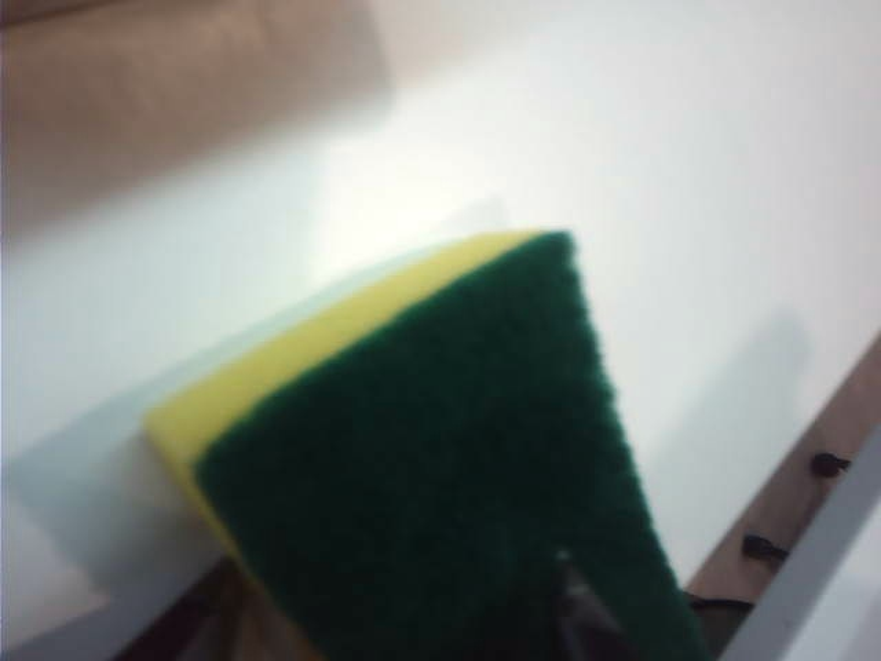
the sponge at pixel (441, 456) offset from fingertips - 0.7 centimeters right, 1.0 centimeters up, 1.7 centimeters forward
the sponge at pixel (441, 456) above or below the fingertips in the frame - above
